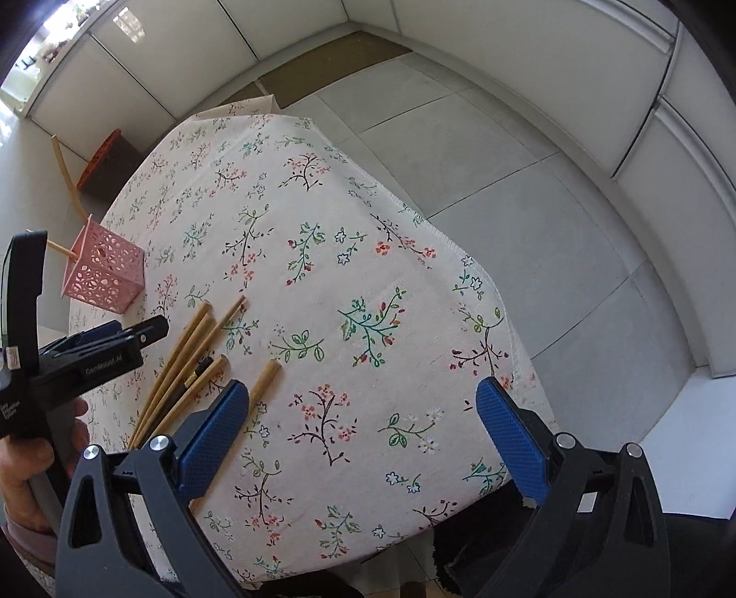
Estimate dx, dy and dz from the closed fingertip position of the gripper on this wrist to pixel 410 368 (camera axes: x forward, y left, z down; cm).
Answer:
(4.4, -2.9, 0.4)

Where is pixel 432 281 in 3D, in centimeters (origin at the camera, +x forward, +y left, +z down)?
(19.0, -4.7, -1.5)

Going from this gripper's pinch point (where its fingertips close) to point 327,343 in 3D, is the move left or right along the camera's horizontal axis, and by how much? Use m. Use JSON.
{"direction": "left", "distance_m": 0.025}

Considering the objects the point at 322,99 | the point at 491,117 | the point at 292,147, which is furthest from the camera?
the point at 322,99

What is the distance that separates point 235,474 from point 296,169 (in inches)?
10.93

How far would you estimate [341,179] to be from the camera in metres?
0.239

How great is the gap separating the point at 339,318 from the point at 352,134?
1.893ft

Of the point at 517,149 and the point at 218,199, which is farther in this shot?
the point at 517,149

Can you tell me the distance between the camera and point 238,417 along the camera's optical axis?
99 millimetres

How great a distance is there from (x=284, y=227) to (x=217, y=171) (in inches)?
6.19

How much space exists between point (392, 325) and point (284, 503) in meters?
0.158

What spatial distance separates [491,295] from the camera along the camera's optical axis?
185 mm

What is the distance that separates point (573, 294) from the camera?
1.261ft

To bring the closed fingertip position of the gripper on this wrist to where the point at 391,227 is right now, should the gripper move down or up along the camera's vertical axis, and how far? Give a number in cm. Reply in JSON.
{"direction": "up", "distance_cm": 9.9}

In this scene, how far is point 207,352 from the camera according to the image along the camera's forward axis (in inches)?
8.68

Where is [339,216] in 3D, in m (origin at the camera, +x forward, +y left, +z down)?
(0.216, 0.019, -0.068)

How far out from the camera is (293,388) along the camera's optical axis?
19.1 cm

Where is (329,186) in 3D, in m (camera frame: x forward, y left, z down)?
(0.228, 0.029, -0.100)

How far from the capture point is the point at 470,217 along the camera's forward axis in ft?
1.528

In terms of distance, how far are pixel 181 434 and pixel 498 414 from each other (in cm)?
10.9

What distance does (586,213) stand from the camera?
40.4 cm

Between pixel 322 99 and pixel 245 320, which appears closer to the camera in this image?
pixel 245 320

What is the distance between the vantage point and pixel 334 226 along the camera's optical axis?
21.4 cm

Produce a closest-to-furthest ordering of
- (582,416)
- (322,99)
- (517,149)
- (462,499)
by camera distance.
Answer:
1. (462,499)
2. (582,416)
3. (517,149)
4. (322,99)

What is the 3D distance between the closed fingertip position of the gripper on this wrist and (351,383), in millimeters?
55

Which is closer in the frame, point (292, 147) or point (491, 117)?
point (292, 147)

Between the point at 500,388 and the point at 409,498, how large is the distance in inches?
4.33
